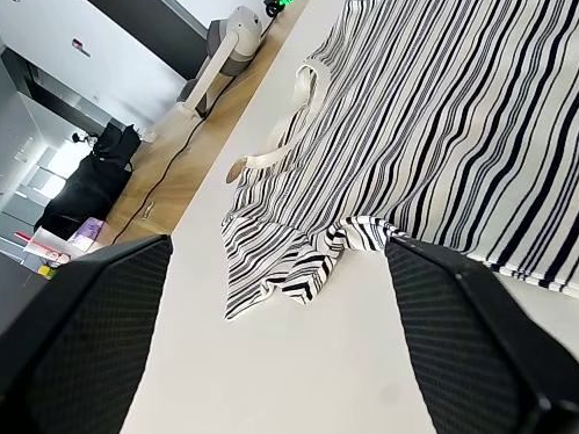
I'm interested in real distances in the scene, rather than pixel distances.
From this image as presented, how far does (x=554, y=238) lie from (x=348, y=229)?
10.4 cm

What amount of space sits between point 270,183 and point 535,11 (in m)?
0.241

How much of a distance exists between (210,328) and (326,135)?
20.5 cm

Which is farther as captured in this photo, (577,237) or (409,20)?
(409,20)

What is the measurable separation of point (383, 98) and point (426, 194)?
12.9cm

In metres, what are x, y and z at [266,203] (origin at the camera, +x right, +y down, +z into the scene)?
(-0.023, -0.013, 0.351)

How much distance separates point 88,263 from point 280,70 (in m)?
0.564

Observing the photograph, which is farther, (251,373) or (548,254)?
(251,373)

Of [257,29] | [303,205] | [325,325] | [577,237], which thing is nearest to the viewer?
[577,237]

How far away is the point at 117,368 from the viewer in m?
0.071

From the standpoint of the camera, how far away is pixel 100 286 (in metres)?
0.065

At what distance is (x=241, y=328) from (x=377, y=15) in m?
0.360

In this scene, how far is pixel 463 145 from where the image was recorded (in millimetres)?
198

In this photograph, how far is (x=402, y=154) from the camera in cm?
23.2

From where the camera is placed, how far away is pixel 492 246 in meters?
0.151

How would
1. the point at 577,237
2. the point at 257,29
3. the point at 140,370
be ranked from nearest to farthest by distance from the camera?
the point at 140,370 → the point at 577,237 → the point at 257,29

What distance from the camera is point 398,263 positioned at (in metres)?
0.095

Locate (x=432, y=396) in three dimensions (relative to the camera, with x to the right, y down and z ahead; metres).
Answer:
(0.032, 0.040, 0.078)

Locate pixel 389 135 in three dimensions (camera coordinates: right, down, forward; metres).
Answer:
(0.072, -0.059, 0.256)

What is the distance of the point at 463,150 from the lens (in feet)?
0.642

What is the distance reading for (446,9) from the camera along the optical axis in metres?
0.296

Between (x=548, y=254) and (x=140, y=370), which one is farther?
(x=548, y=254)

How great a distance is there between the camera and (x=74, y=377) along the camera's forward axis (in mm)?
58
